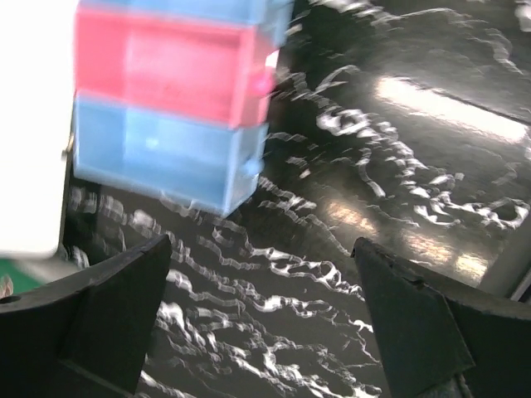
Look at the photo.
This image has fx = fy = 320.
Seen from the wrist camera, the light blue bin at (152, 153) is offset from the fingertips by 12.9 centimeters left.
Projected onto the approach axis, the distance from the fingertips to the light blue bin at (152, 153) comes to 19.6 centimeters.
